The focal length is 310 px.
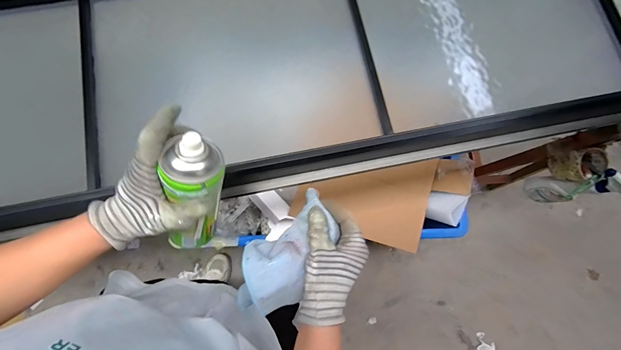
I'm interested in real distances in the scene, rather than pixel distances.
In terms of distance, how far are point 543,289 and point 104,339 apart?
1.571 m

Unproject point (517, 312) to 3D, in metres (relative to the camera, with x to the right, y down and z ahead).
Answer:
(0.864, 0.573, 1.272)

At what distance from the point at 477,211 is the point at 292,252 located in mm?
1331

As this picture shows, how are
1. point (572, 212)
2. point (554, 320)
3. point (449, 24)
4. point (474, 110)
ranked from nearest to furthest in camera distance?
point (474, 110) < point (449, 24) < point (554, 320) < point (572, 212)

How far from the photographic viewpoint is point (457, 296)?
133.6cm

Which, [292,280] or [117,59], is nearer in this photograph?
[292,280]

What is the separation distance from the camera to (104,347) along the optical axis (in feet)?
0.819

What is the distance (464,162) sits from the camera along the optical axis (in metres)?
0.840

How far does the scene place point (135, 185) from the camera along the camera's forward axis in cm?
30.3

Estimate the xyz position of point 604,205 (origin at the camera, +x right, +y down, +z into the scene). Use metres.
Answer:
(1.363, 0.141, 1.415)

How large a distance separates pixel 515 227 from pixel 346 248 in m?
1.318

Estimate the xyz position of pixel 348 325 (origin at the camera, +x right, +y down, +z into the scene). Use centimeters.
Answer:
(16.7, 65.4, 132.4)

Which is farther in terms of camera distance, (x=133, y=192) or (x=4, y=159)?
(x=4, y=159)

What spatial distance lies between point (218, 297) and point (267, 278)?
7.81 inches

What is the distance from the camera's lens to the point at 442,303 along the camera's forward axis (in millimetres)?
1300

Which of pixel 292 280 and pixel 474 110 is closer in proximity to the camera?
pixel 292 280

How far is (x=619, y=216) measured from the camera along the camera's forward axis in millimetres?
1343

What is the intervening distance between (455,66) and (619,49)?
0.295 m

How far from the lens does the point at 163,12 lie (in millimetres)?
597

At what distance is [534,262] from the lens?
1271 mm

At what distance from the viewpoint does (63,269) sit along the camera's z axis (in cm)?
31.7

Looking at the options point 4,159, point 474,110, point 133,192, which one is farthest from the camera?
point 4,159

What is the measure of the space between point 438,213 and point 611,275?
116.9 cm
